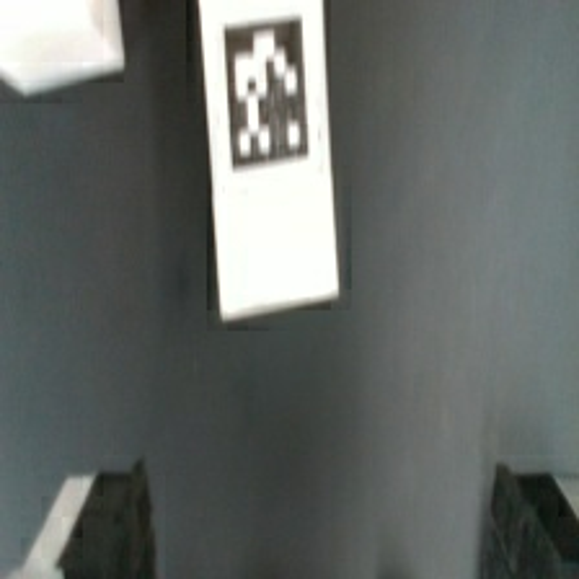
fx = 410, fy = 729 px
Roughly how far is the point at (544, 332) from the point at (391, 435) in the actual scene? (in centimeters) Straight line: 5.9 cm.
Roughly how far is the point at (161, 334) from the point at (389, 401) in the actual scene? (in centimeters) Straight line: 7.6 cm.
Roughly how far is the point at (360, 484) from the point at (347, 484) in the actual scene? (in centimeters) Straight line: 0.4 cm.
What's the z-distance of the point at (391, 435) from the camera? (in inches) About 5.5 in.
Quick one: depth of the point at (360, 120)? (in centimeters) Somewhere near 13.7 cm.
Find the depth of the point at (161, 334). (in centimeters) It's 13.1 cm away.
